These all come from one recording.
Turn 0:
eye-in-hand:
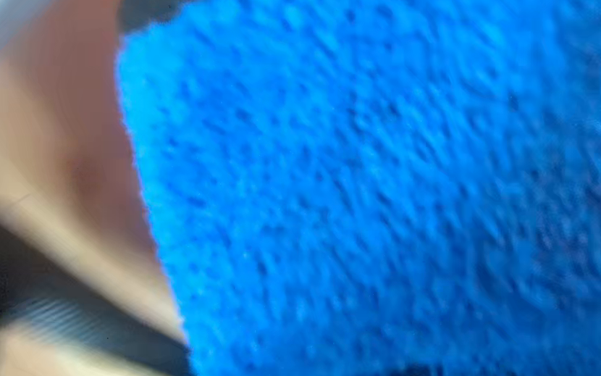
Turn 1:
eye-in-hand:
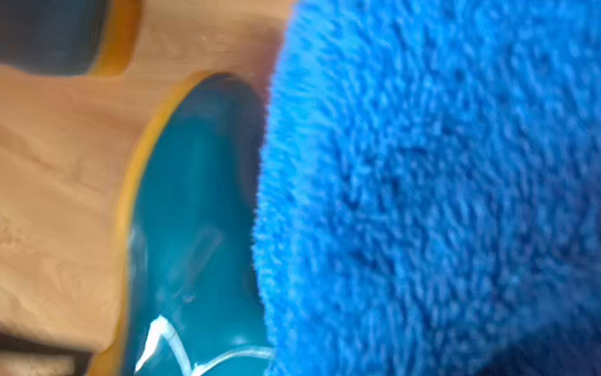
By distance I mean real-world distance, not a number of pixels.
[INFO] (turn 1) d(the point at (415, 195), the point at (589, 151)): 2 cm
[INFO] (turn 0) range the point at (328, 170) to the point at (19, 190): 19 cm
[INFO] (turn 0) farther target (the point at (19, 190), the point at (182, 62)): the point at (19, 190)
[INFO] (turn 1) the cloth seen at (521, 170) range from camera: 5 cm
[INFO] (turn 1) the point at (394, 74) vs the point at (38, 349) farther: the point at (38, 349)
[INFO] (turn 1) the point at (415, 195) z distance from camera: 6 cm
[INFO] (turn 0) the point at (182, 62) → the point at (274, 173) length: 2 cm
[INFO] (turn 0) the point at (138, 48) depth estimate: 7 cm
